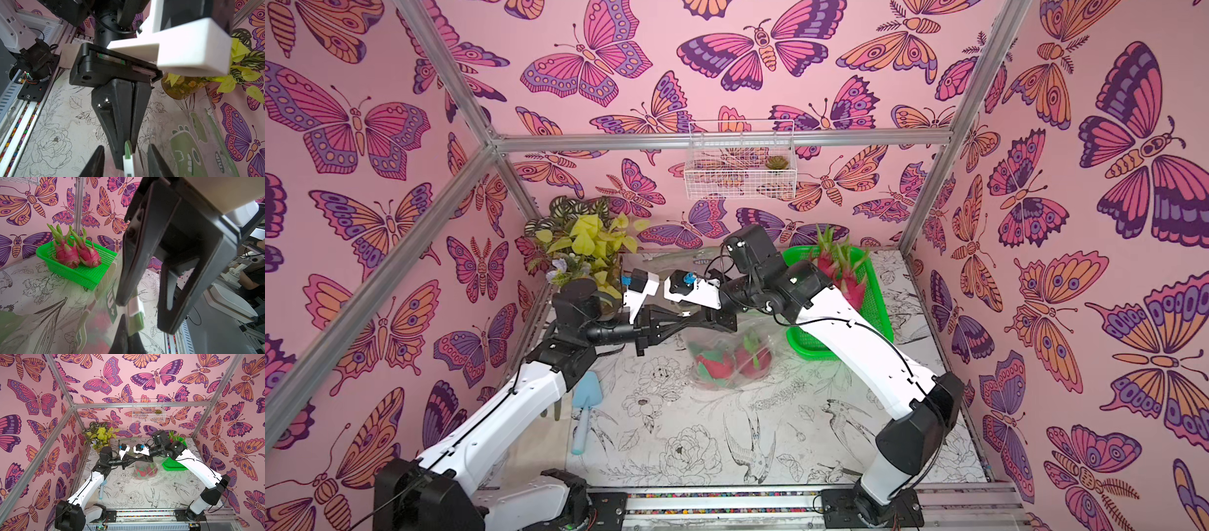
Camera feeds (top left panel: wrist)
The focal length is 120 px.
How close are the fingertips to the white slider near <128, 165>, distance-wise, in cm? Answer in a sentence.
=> The gap between the jaw tips and the white slider near <128, 165> is about 1.2 cm.
